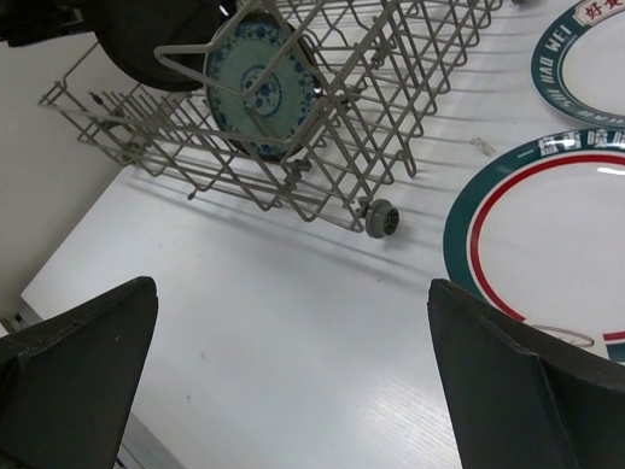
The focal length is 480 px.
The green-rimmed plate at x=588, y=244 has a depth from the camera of 344 millimetres.
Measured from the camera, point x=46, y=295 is 660 millimetres away.
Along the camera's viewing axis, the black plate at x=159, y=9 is 464 millimetres out.
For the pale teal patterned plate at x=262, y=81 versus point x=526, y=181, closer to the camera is the pale teal patterned plate at x=262, y=81.
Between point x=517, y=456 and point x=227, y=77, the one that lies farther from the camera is point x=227, y=77.
